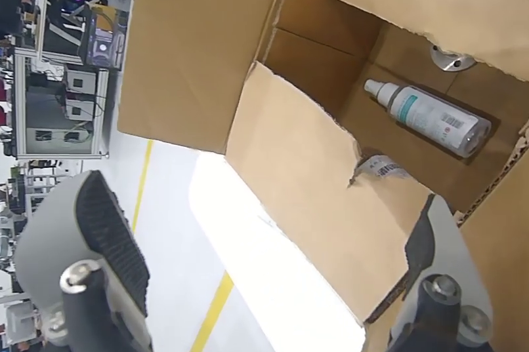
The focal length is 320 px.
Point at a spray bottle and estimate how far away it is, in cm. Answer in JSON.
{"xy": [461, 132], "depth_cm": 28.5}
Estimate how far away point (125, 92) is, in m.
0.310
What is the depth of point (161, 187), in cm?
250.5
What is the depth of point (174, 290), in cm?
240.8
